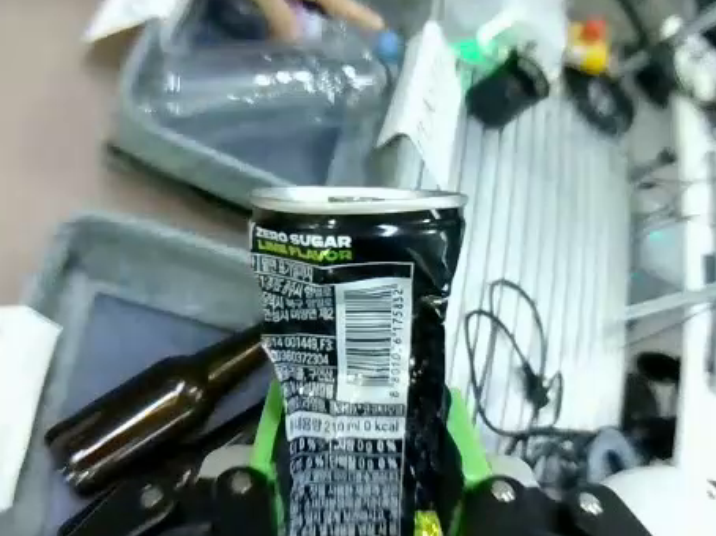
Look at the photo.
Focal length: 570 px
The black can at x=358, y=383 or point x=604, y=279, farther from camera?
point x=604, y=279
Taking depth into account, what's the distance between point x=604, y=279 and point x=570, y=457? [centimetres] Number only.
29.4
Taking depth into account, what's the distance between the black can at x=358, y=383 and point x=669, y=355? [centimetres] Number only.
81.9
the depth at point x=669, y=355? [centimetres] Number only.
78.1
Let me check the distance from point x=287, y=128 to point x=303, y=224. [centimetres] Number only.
41.2
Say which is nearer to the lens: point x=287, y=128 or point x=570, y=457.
point x=287, y=128
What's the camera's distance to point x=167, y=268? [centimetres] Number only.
39.9
